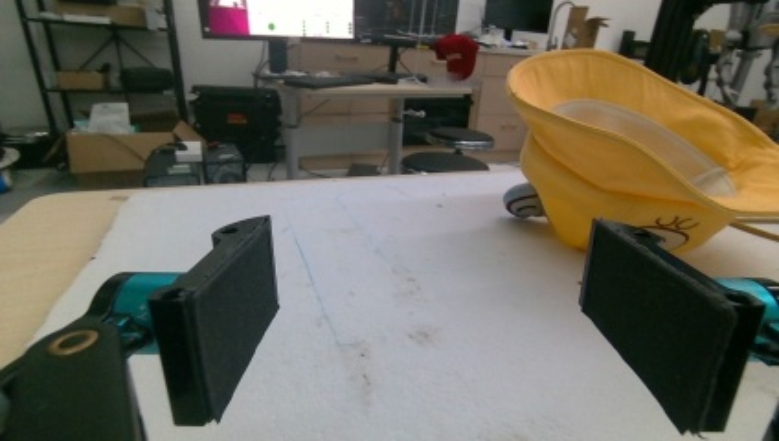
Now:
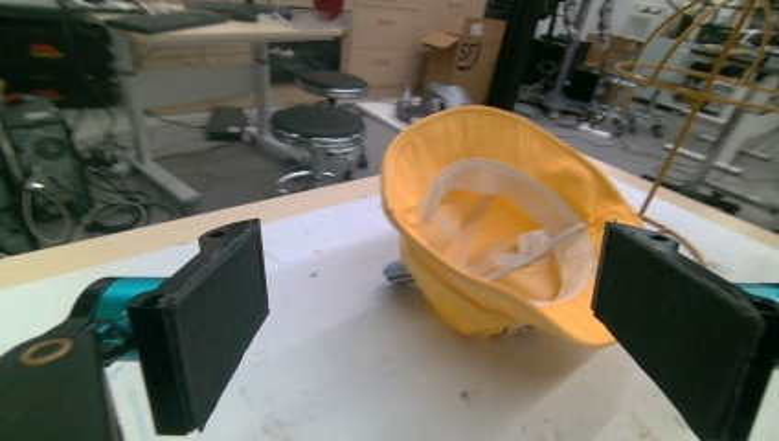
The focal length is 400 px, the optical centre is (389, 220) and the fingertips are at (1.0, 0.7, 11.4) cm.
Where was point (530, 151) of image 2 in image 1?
[656, 100]
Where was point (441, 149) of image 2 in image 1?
[563, 83]
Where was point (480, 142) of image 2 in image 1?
[602, 85]
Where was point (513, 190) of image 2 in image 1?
[638, 137]
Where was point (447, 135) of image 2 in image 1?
[568, 72]
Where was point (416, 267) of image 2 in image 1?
[535, 164]
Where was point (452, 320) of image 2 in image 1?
[568, 234]
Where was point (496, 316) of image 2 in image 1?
[616, 197]
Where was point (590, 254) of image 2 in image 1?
[732, 191]
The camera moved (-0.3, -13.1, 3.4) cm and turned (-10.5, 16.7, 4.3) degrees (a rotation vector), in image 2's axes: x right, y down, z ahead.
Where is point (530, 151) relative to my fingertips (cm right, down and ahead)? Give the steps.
In image 1: (656, 100)
Lens distortion: small
Without the rotation = (656, 100) rotated by (10.5, -16.7, -4.3) degrees = (513, 22)
Disparity in y = 22 - 151 = -129 px
Pixels from centre = 22 - 220 = -198 px
Depth = (focal length * move down - pixels from centre * move ahead) / disparity = (400 * (-13.1) - (-198) * 3.4) / (-129) = (-5240 - (-673.2)) / (-129) = -4566.8 / (-129) = 35.4 cm
Right of the camera = (x - centre x) * depth / focal length = (530 - 389) * 35.4 / 400 = 12.5 cm
Down from the camera = (y - centre y) * depth / focal length = (151 - 220) * 35.4 / 400 = -6.1 cm
From the fingertips = (right, down, depth) - fingertips = (12.5, -6.1, 35.4) - (1.0, 0.7, 11.4) = (11.5, -6.8, 24.0) cm
Between the fingers? no
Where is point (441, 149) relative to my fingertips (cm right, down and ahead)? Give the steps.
In image 1: (563, 83)
Lens distortion: small
Without the rotation = (563, 83) rotated by (10.5, -16.7, -4.3) degrees = (432, 0)
Disparity in y = 0 - 149 = -149 px
Pixels from centre = 0 - 220 = -220 px
Depth = (focal length * move down - pixels from centre * move ahead) / disparity = (400 * (-13.1) - (-220) * 3.4) / (-149) = (-5240 - (-748)) / (-149) = -4492 / (-149) = 30.1 cm
Right of the camera = (x - centre x) * depth / focal length = (441 - 389) * 30.1 / 400 = 3.9 cm
Down from the camera = (y - centre y) * depth / focal length = (149 - 220) * 30.1 / 400 = -5.3 cm
From the fingertips = (right, down, depth) - fingertips = (3.9, -5.3, 30.1) - (1.0, 0.7, 11.4) = (2.9, -6.0, 18.7) cm
Between the fingers? no
